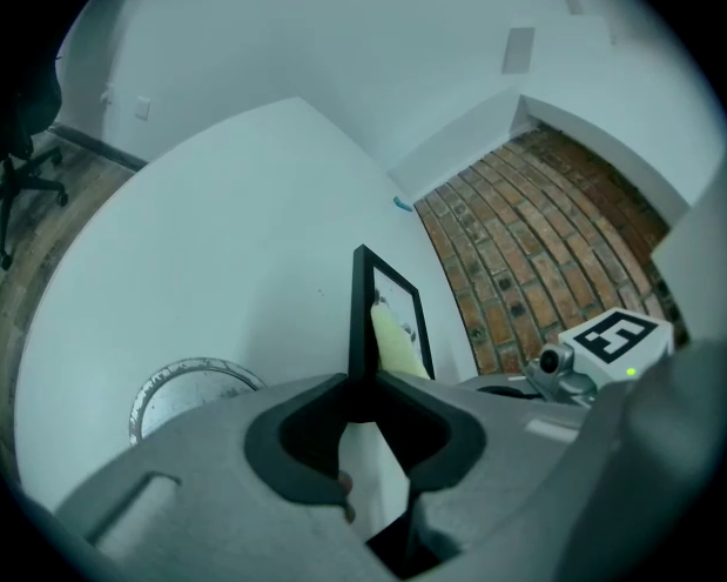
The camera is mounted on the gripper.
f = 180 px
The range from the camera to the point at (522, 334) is 34.8cm.
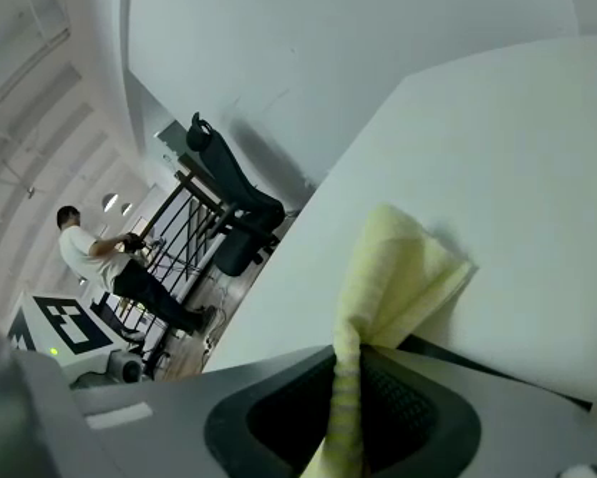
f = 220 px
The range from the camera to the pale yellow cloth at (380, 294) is 10.3cm.
